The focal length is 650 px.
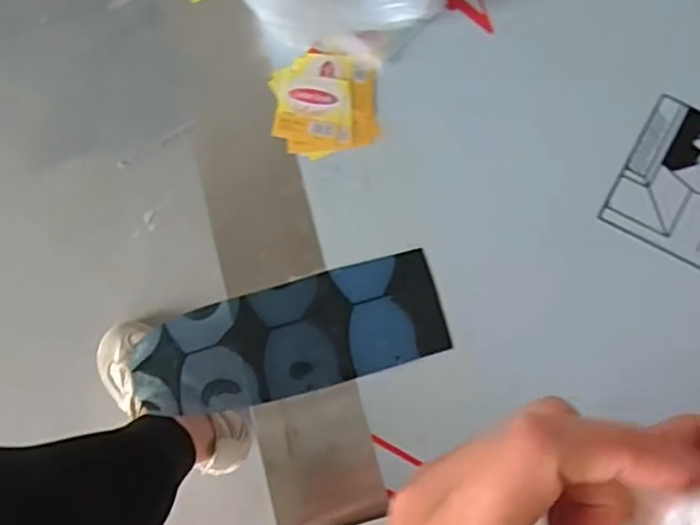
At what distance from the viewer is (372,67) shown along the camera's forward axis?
1.300ft

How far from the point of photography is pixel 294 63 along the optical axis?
396mm

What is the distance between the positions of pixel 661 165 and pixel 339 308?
0.207 metres

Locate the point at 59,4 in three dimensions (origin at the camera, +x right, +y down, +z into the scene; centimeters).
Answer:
(-41.3, -36.7, 92.8)

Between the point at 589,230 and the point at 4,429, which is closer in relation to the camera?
the point at 589,230

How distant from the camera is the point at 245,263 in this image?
36.5 cm

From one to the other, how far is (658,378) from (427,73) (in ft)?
0.735

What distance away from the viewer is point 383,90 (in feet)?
1.288

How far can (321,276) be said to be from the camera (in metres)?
0.368

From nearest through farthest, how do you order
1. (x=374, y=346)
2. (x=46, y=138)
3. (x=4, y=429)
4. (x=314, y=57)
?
(x=374, y=346), (x=314, y=57), (x=4, y=429), (x=46, y=138)

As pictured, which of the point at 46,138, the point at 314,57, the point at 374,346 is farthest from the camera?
the point at 46,138

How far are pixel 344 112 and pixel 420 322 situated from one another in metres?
0.134

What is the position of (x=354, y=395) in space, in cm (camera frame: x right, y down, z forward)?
(0.3, 7.2, 35.0)

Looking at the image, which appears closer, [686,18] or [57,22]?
[686,18]

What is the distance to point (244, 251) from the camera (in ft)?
1.201

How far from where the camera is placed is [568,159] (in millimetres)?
384

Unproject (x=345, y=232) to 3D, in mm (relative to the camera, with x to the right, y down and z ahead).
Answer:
(-3, -17, 370)

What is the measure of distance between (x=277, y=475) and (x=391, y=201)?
16.4 cm

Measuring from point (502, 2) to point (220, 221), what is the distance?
0.224 metres

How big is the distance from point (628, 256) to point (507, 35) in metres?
0.154

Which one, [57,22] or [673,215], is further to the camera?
[57,22]

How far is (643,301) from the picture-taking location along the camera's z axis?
1.214 ft

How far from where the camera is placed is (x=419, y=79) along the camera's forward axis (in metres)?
0.395
